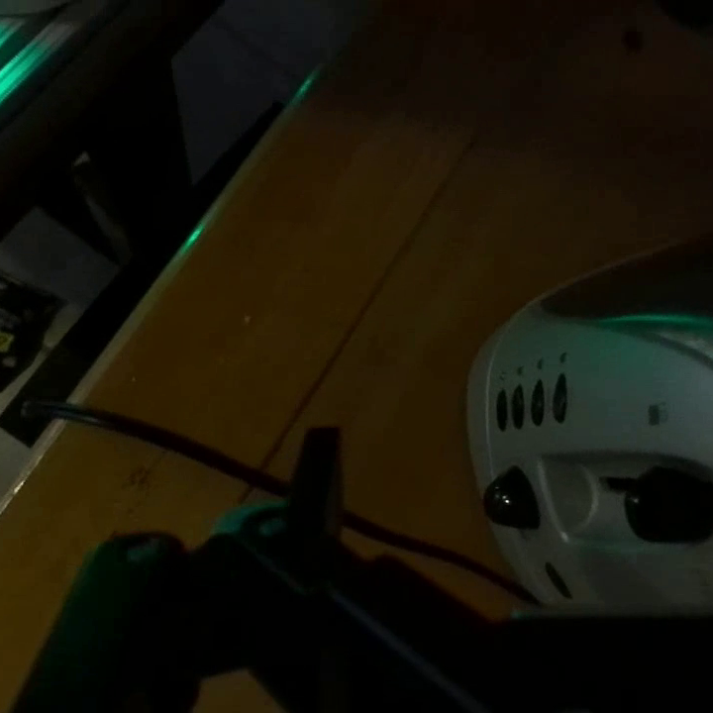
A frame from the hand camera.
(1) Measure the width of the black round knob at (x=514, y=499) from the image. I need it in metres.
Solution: around 0.021 m
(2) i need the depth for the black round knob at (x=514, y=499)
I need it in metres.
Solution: around 0.273 m
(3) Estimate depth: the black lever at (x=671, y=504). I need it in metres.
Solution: around 0.197 m
